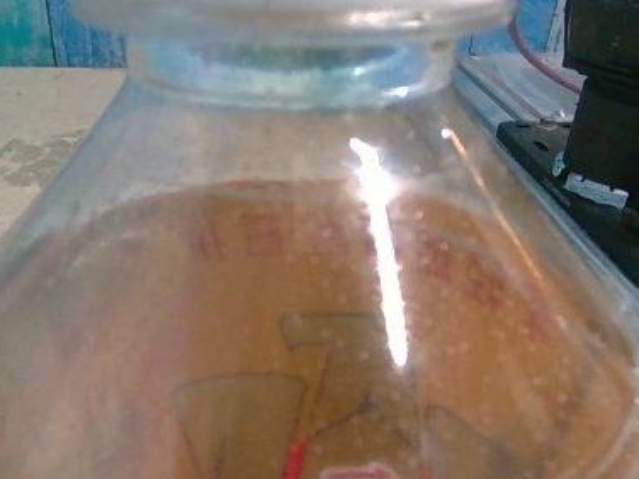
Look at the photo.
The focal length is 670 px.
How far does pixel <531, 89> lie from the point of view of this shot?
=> That's 58.7 centimeters.
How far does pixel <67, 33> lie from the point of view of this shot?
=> That's 59.8 centimeters.
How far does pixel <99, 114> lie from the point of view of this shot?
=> That's 46.8 centimeters.
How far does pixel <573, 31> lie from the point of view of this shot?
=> That's 34.9 centimeters.
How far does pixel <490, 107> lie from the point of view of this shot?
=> That's 53.6 centimeters.
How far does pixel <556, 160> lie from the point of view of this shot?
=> That's 41.6 centimeters.
